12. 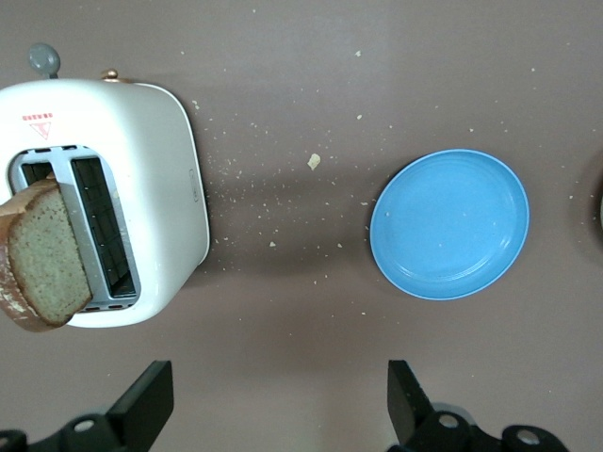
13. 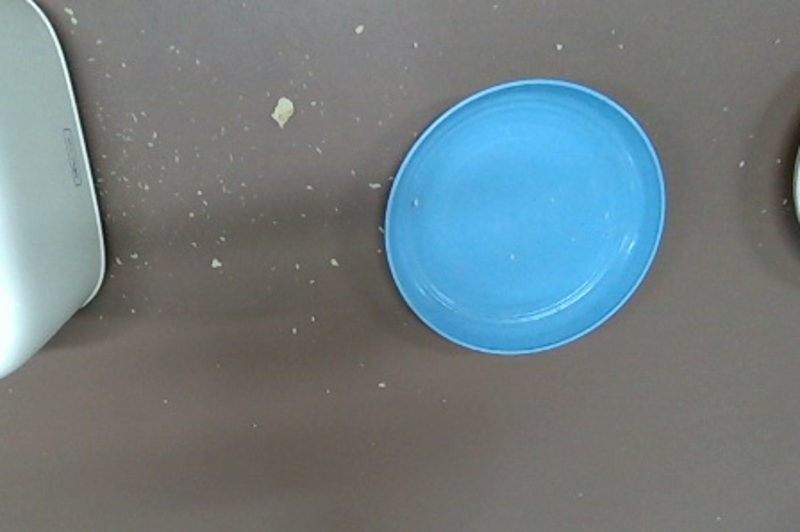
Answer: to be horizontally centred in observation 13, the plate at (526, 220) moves left.
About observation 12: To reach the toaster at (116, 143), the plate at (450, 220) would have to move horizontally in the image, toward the left.
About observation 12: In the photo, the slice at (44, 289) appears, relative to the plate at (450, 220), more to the left.
